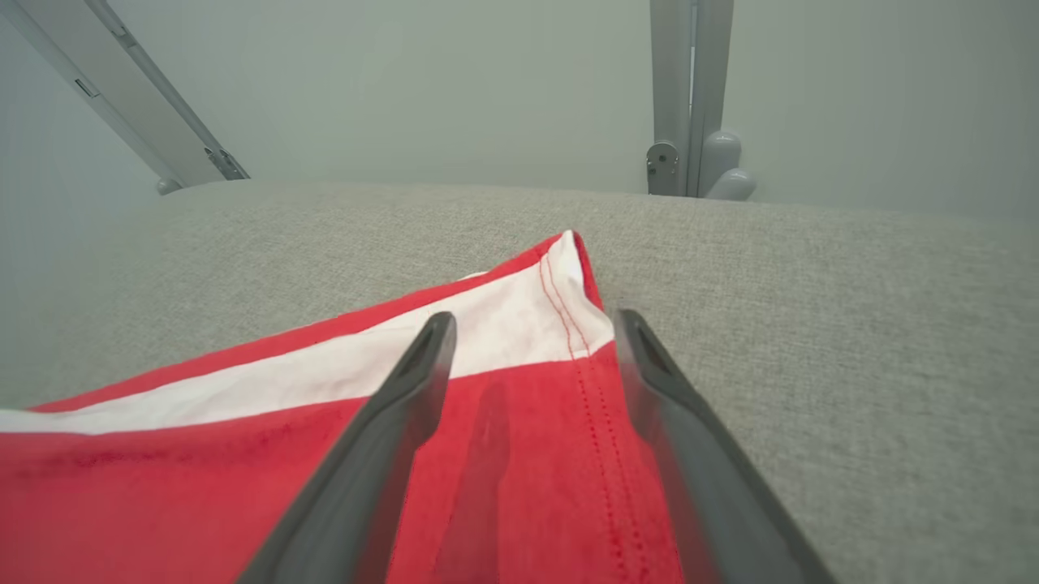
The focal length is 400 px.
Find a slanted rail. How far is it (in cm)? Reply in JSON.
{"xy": [122, 90], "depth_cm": 77.1}
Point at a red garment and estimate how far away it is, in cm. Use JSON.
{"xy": [163, 486], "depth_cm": 13.2}
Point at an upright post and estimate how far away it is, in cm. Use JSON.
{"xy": [681, 90], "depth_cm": 41.9}
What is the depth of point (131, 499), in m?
0.131
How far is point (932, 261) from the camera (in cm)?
14.5
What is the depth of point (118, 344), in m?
0.222
